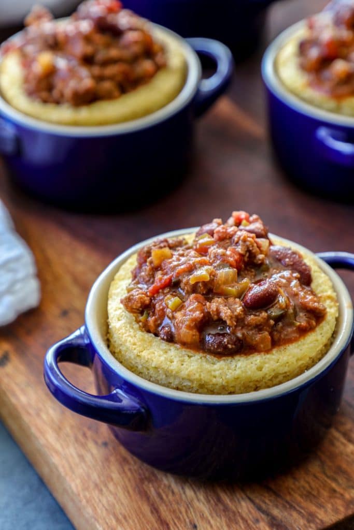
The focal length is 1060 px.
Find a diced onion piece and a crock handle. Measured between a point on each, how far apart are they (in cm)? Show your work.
Diced onion piece: at (235, 289), depth ≈ 40.0 cm
Crock handle: at (85, 401), depth ≈ 38.6 cm
Difference in the image plane ≈ 6.8 cm
Depth difference = 40.0 - 38.6 = 1.4 cm
Straight-line distance = √(difference in the image plane² + depth difference²) = √(6.8² + 1.4²) = 6.9 cm
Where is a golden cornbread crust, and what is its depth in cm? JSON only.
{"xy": [206, 365], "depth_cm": 38.7}
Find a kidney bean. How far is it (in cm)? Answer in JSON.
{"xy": [292, 262], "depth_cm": 42.0}
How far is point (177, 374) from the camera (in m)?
0.388
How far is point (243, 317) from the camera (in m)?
0.393
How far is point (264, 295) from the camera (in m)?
0.394
